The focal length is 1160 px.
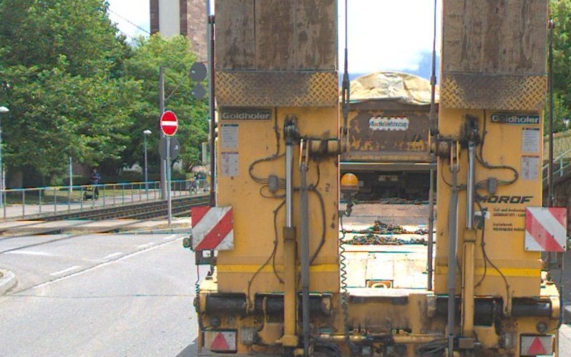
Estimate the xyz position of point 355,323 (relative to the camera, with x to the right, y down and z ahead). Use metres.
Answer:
(0.49, 0.96, 8.03)

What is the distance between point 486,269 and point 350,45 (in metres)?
1.71

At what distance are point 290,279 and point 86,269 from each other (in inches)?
447

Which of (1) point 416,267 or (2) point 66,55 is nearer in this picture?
(1) point 416,267

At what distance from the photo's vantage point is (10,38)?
6153cm

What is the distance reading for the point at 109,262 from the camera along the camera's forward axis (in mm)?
19907

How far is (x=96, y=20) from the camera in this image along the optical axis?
57097 millimetres

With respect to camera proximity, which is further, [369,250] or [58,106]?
[58,106]

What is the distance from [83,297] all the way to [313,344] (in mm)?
7421

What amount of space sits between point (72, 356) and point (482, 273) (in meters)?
3.76

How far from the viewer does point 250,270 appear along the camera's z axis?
7744mm

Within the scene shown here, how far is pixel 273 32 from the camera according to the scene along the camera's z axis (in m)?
7.54

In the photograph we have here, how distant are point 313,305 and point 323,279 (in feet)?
0.63

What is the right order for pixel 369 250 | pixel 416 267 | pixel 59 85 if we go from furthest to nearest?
1. pixel 59 85
2. pixel 369 250
3. pixel 416 267

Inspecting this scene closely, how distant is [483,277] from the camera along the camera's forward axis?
757 centimetres

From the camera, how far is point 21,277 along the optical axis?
1701 centimetres

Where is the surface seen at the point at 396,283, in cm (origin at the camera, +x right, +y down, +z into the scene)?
(78, 71, 814)

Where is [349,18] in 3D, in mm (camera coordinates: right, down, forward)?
(429, -1023, 7739)

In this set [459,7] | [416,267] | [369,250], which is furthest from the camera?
[369,250]

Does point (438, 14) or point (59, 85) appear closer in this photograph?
point (438, 14)

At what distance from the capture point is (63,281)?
53.9 ft

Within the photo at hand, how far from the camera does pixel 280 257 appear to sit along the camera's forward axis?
775 cm

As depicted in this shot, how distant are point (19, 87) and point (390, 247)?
4811 centimetres
